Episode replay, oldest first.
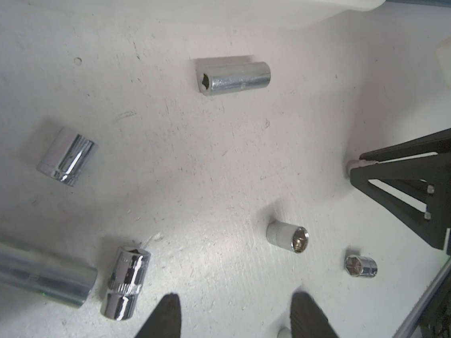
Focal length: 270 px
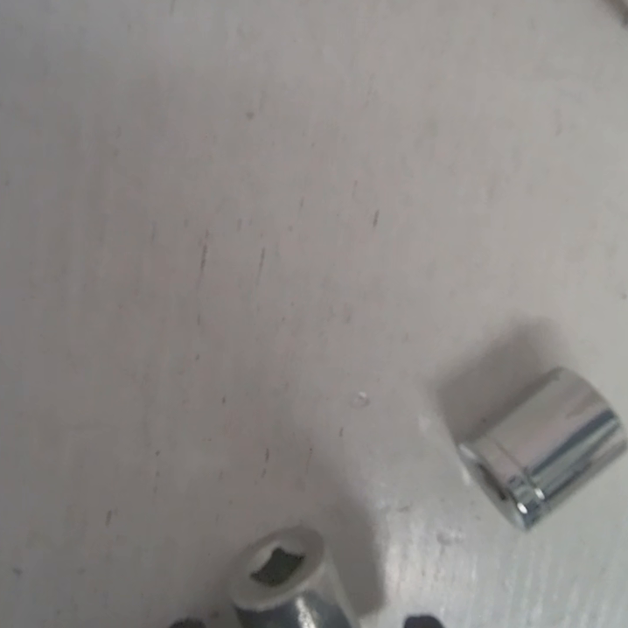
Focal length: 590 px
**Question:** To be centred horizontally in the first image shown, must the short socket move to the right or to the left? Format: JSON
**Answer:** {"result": "right"}

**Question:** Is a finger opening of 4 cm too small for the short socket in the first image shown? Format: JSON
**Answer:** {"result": false}

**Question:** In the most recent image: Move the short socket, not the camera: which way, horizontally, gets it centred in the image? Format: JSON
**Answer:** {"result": "left"}

